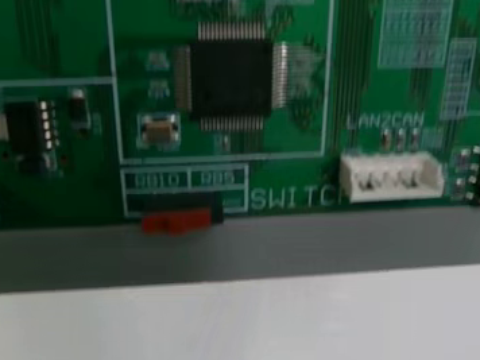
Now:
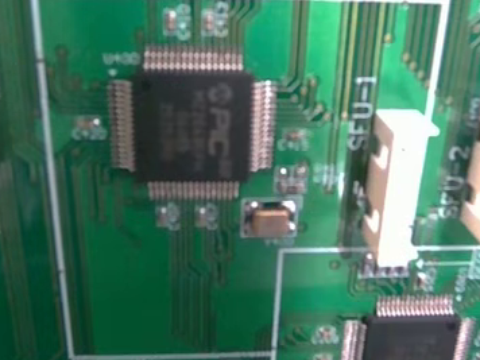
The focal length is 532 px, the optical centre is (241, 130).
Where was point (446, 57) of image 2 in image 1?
out of view
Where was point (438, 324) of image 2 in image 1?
[252, 47]
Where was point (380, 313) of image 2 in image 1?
[201, 37]
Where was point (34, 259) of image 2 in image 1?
out of view
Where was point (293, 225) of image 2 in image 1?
out of view
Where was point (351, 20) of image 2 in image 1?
out of view
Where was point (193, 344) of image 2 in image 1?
[43, 70]
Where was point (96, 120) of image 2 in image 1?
out of view
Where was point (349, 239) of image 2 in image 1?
out of view
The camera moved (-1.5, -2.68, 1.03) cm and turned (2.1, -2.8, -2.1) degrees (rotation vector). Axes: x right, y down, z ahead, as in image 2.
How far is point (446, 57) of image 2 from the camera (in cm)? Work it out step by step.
Match in image 1: out of view, so can't triangulate
Estimated depth ≈ 4.3 cm
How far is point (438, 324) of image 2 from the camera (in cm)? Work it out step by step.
Match in image 1: (252, 47)
Lens distortion: small
Corrected for the turn = (252, 47) rotated by (-2.1, 2.8, 2.1) degrees = (281, 68)
Disparity in y = 68 − 324 = -256 px
Pixels from centre = 68 − 130 = -62 px
Depth = (focal length × move down − pixels from centre × move ahead) ÷ disparity = (532 × (-2.68) − (-62) × 1.03) ÷ (-256) = (-1425.76 − (-63.86)) ÷ (-256) = -1361.9 ÷ (-256) = 5.3 cm
